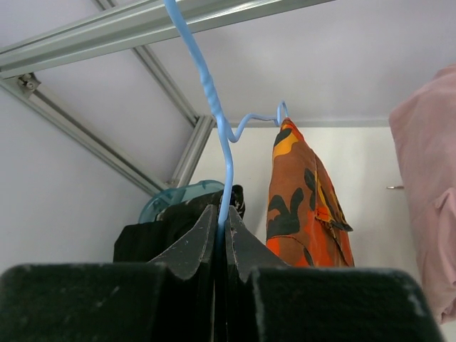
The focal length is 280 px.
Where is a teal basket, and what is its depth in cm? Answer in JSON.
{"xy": [168, 197], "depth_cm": 72.7}
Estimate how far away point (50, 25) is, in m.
0.51
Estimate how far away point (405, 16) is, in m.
0.45
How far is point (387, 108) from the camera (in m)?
0.63
